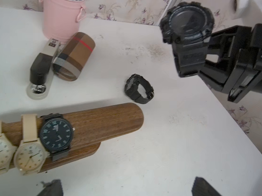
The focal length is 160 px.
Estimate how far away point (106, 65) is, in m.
0.457
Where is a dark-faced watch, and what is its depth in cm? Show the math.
Location: (55, 135)
Edges: (45, 115), (68, 153)
Apparent span = √((68 - 45)² + (153 - 115)²) = 44 px
True span ≈ 5.4 cm
Distance = focal length × true span / apparent span = 160 × 5.4 / 44 = 19.6 cm
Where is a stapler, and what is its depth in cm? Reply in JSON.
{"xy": [41, 72], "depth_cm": 28.4}
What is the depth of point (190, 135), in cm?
43.6
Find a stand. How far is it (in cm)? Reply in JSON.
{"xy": [100, 119], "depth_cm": 24.9}
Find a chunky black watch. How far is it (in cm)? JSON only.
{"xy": [187, 22], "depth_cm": 16.3}
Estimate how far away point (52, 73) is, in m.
0.350
